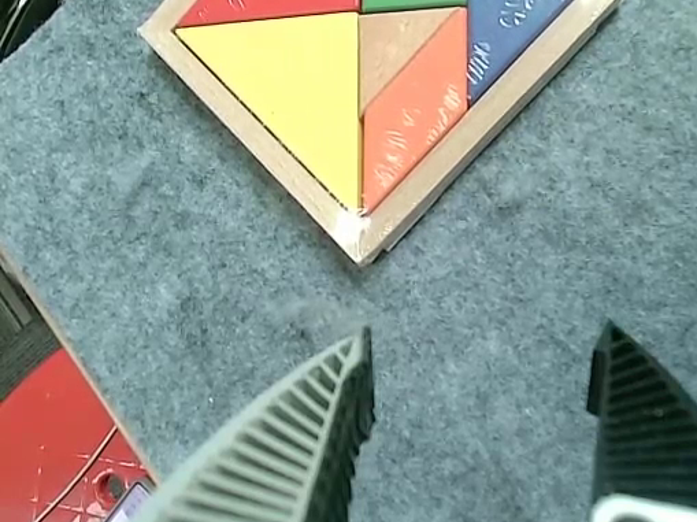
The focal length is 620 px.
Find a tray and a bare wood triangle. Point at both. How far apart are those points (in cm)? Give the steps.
Tray: at (248, 123), depth ≈ 23.5 cm
Bare wood triangle: at (395, 48), depth ≈ 22.5 cm
Offset in the image plane ≈ 6.2 cm
Depth offset = 23.5 - 22.5 = 1.0 cm
Straight-line distance = sqrt(offset in the image plane^2 + depth offset^2) = sqrt(6.2^2 + 1.0^2) = 6.3 cm
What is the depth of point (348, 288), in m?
0.229
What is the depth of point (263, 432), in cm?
9.8
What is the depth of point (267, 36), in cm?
23.6
